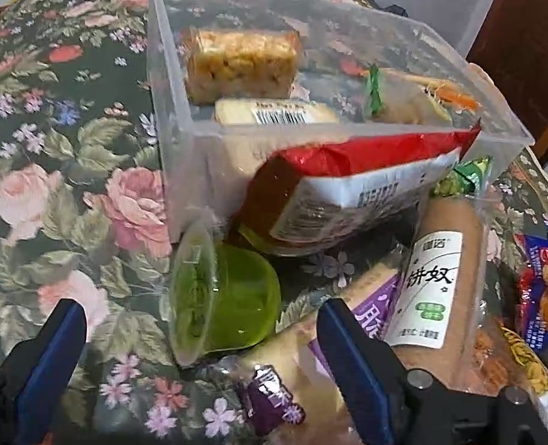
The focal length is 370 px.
depth of the surface at <381, 231>
Tell me briefly.
Answer: I'd say 20.9 centimetres.
Compute the depth of the surface at <438, 144> in camera coordinates. Tell me briefly.
Answer: Depth: 13.7 centimetres.
Given the surface at <96, 211> and the surface at <404, 11>, return the one farther from the camera. Tell me briefly.
Answer: That's the surface at <404, 11>.
Need to know if the surface at <319, 69> is further from the camera than the surface at <341, 272>.
Answer: yes
What's the camera's distance to the surface at <256, 438>? Tell me briefly.
Answer: Its depth is about 13.3 centimetres.
